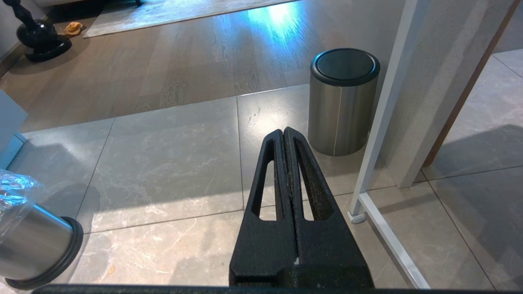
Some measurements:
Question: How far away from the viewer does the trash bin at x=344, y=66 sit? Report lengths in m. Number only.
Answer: 0.790

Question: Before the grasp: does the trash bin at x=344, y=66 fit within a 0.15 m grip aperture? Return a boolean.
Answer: false

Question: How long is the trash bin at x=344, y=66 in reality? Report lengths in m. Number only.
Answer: 0.357

